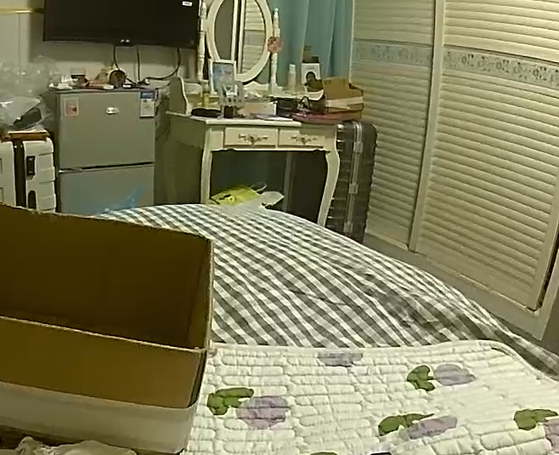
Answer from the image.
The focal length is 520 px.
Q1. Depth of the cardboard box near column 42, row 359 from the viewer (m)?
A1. 0.276

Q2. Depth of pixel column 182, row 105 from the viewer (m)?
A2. 2.244

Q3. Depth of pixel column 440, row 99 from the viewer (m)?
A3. 2.477

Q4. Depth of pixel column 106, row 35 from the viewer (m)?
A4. 2.065

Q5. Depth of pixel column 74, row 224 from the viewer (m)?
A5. 0.436

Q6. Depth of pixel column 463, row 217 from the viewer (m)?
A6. 2.440

